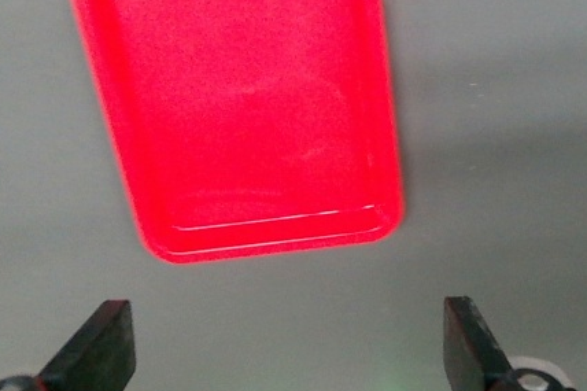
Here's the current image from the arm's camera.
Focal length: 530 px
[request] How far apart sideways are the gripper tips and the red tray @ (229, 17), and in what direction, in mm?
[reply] Left: 77 millimeters
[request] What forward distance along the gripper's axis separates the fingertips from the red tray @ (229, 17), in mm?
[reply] 339 millimeters
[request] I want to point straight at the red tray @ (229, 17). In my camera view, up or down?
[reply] Up
